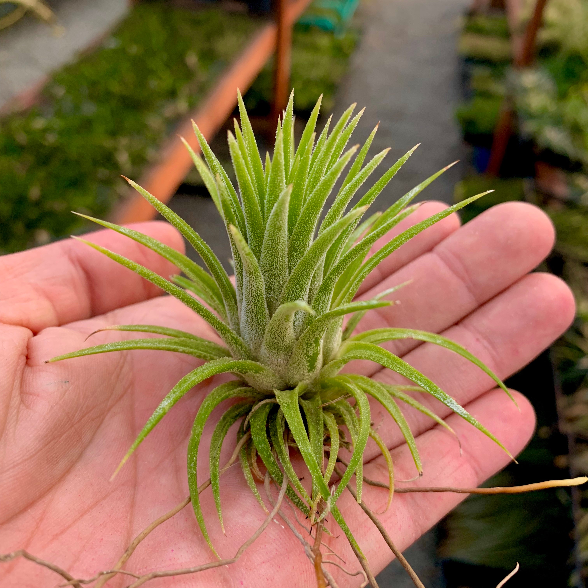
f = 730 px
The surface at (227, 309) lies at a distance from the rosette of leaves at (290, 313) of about one inch.
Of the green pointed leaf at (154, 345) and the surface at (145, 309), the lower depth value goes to the green pointed leaf at (154, 345).
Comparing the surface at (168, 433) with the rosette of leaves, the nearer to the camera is the rosette of leaves.
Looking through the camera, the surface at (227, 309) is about seven inches away.
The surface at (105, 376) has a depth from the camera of eight inches.
